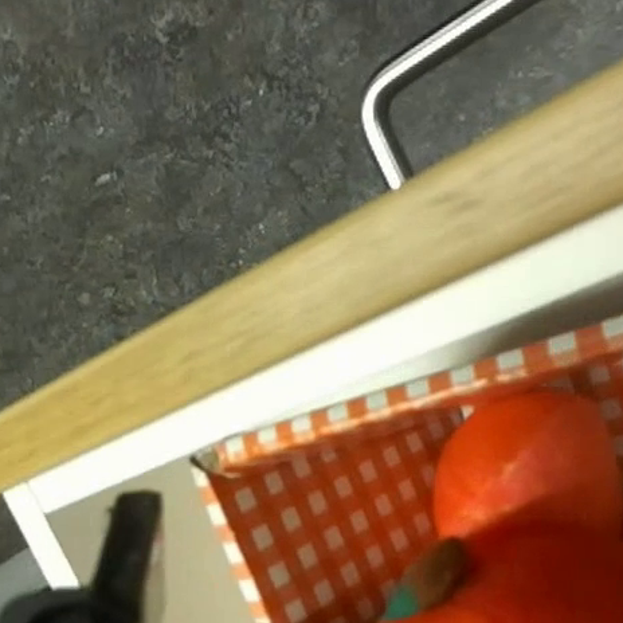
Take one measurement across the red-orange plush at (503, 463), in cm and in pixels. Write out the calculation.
Real size ~ 4.3 cm
Edges: (437, 465), (616, 462)
Size in the image = sqrt((616 - 437)**2 + (465 - 462)**2) = 179 px
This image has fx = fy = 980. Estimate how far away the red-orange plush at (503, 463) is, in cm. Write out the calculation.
Distance from the camera = focal length * real size / size in the image = 980 * 4.3 / 179 = 23.5 cm
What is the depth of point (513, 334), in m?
0.199
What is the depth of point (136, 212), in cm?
132.6
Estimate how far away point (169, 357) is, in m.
0.201
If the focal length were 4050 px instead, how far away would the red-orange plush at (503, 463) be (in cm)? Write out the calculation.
Distance from the camera = focal length * real size / size in the image = 4050 * 4.3 / 179 = 97.3 cm
